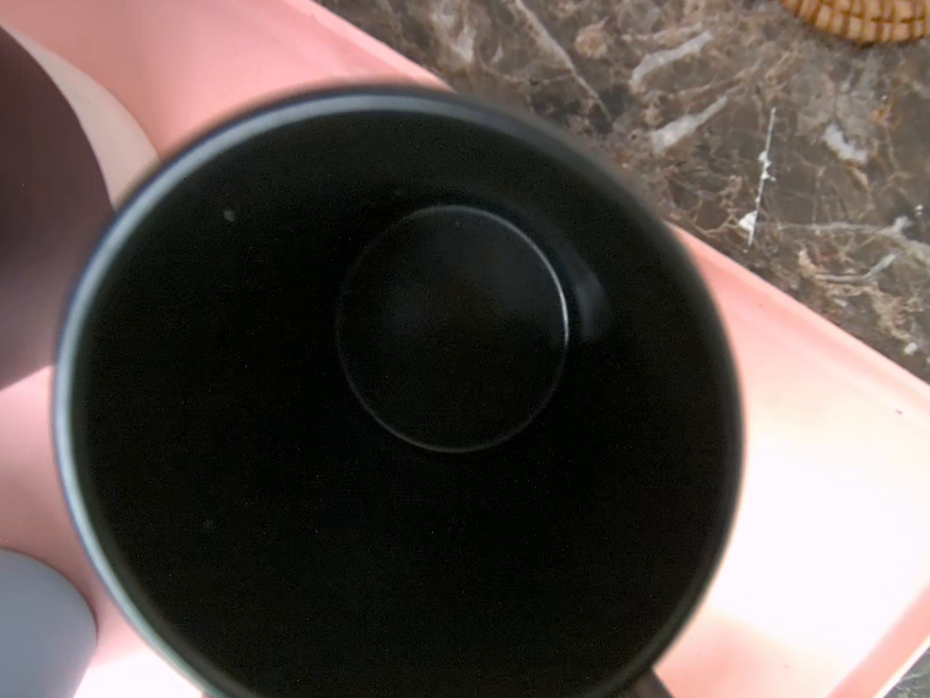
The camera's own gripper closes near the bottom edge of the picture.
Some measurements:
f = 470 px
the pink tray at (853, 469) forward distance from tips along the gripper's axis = 0.08 meters.
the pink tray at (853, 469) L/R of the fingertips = Right.
